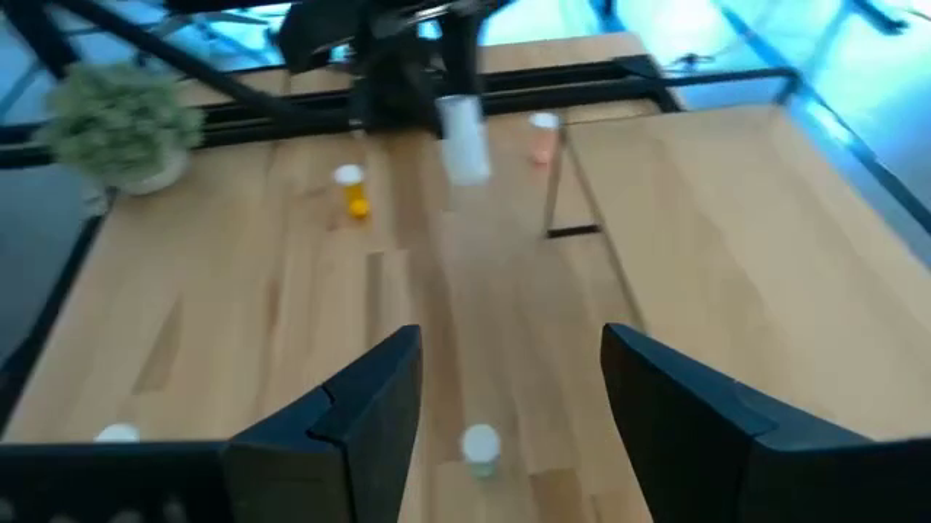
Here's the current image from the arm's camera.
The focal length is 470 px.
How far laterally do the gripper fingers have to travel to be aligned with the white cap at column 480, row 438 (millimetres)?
Left: 8 millimeters.

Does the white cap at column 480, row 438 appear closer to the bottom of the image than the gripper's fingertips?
Yes.

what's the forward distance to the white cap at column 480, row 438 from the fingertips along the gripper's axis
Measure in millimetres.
Around 173 millimeters.

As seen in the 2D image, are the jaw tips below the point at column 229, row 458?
No.

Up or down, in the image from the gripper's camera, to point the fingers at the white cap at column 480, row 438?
Down.

